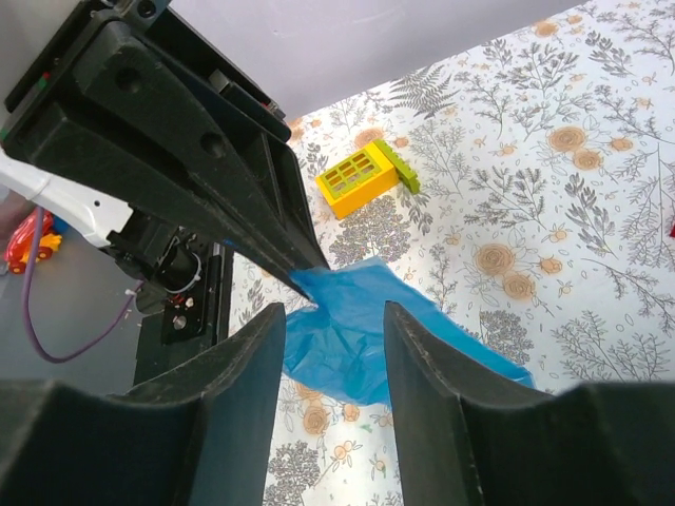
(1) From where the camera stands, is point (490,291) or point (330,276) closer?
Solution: point (330,276)
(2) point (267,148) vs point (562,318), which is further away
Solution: point (562,318)
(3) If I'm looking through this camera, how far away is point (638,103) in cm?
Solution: 47.8 centimetres
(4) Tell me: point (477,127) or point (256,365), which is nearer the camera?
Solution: point (256,365)
